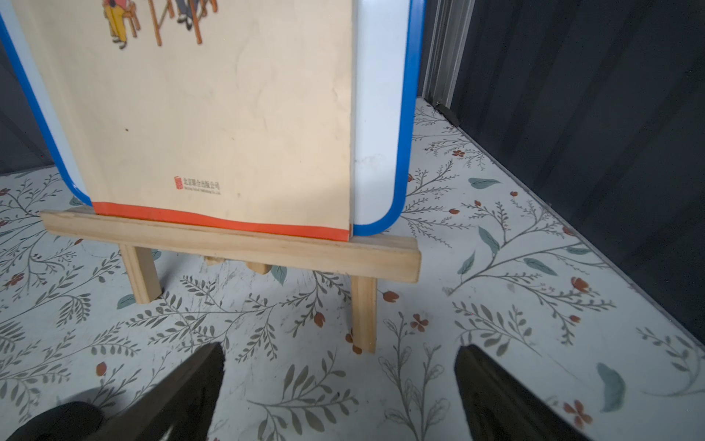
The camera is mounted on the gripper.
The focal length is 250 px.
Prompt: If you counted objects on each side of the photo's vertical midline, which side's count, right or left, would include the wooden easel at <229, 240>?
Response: Left

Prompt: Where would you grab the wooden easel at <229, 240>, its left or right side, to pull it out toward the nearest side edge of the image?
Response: Left

